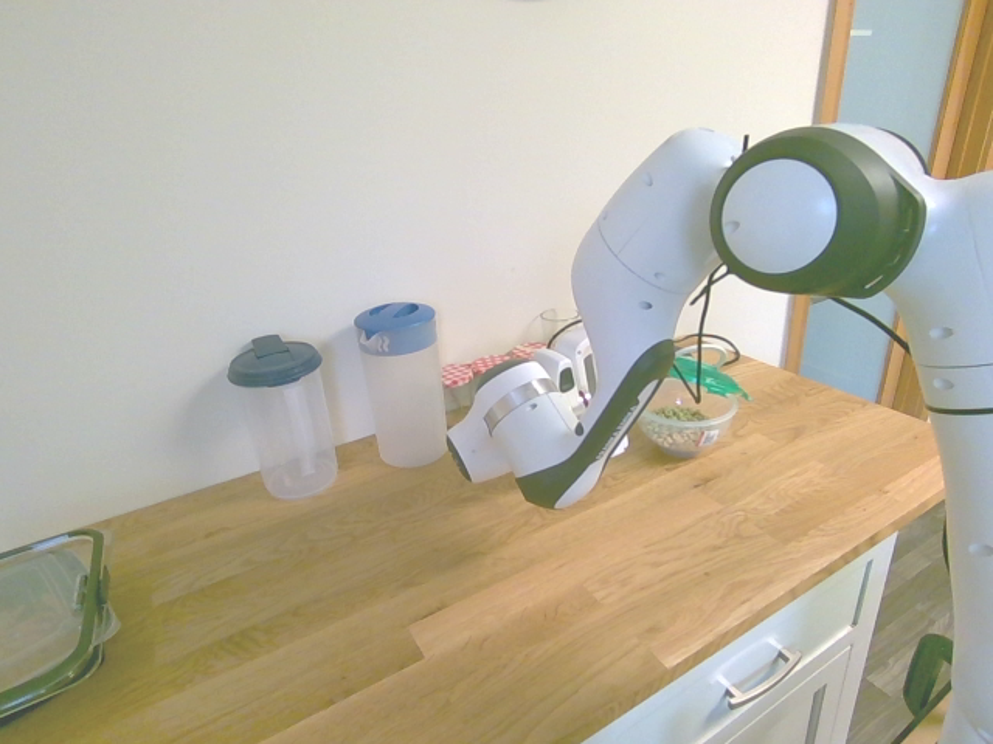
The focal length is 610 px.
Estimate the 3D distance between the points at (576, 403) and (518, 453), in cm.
15.0
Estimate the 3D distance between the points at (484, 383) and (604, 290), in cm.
23.1
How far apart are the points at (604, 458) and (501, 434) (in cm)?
12.0
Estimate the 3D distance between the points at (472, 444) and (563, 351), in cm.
18.0
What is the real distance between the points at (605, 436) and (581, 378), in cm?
21.0
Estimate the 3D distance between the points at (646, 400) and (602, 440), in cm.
5.8
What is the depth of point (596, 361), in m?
0.564
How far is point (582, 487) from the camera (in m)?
0.660
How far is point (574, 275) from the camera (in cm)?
54.6
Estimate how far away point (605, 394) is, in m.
0.573
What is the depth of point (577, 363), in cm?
79.4
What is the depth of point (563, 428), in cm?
67.2
